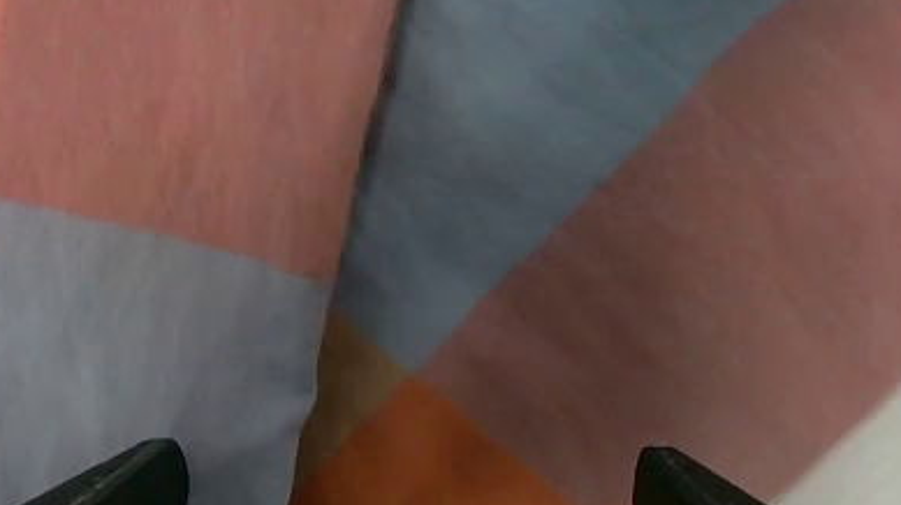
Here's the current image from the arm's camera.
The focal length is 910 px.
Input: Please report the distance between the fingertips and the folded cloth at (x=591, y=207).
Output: roughly 5.8 centimeters
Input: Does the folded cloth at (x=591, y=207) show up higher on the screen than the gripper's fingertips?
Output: yes
